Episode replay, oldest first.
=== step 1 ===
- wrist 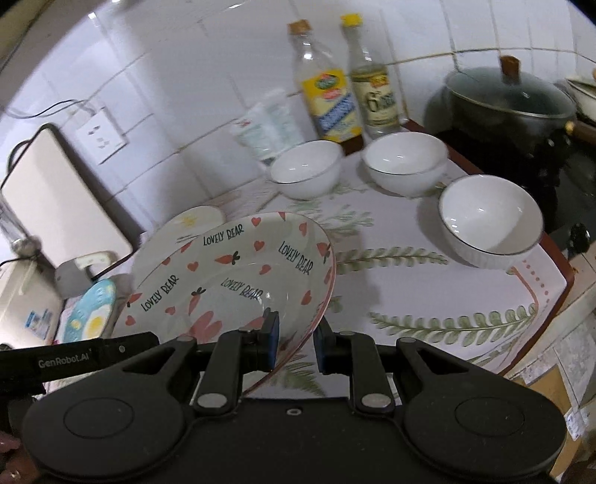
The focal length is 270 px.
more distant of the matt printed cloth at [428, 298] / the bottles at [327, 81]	bottles
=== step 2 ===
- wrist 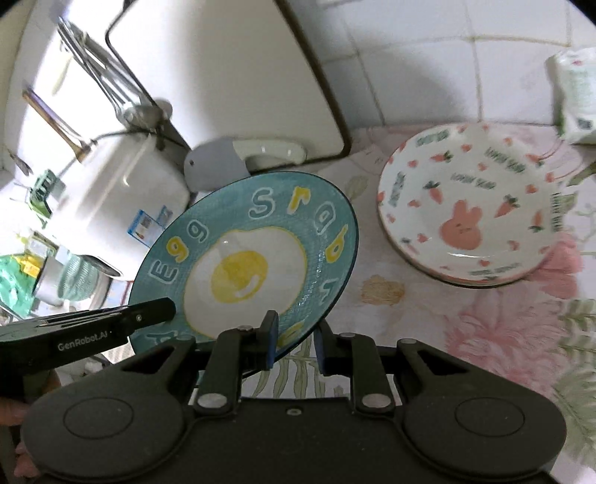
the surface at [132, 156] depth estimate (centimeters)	37.5
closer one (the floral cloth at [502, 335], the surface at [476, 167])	floral cloth at [502, 335]
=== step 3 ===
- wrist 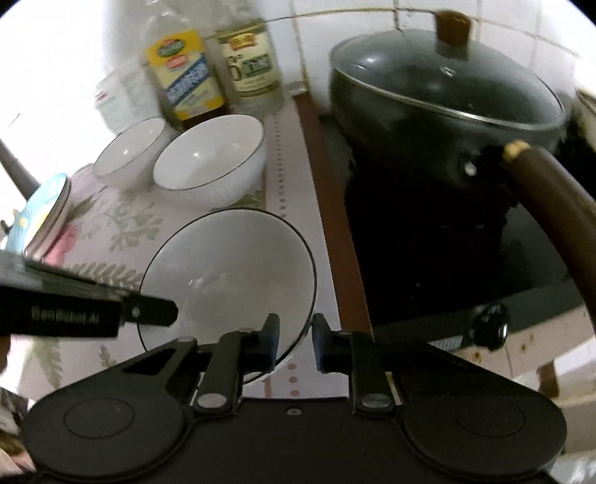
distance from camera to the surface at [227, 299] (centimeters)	17.3
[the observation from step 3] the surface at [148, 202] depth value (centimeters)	27.8
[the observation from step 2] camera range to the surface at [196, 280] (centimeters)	21.5
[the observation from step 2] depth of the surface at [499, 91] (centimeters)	23.3
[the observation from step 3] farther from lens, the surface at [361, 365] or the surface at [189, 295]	surface at [189, 295]
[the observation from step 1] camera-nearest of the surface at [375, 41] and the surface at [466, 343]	surface at [466, 343]
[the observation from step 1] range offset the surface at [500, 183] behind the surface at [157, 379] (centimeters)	17.7
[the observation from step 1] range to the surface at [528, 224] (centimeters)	20.6
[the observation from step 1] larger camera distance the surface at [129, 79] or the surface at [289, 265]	surface at [129, 79]
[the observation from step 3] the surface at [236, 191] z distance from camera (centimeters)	23.3
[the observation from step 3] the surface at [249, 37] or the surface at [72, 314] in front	surface at [72, 314]
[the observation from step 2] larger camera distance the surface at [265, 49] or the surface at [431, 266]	surface at [265, 49]
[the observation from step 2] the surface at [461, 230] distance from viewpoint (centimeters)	22.4
